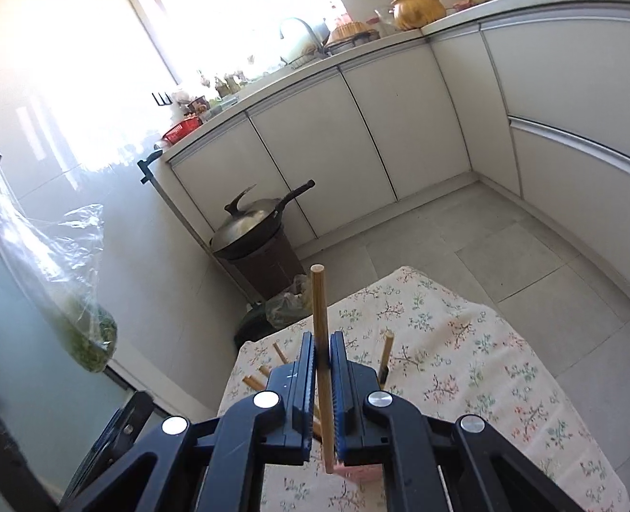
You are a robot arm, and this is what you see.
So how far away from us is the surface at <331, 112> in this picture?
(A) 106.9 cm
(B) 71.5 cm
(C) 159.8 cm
A
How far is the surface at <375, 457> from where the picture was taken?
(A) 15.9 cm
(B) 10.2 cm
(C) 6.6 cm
C
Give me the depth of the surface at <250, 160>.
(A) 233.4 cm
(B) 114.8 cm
B
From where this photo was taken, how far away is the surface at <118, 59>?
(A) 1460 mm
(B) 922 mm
B
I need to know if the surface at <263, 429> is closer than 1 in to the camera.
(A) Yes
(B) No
B
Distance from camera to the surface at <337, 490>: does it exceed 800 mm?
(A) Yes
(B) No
B
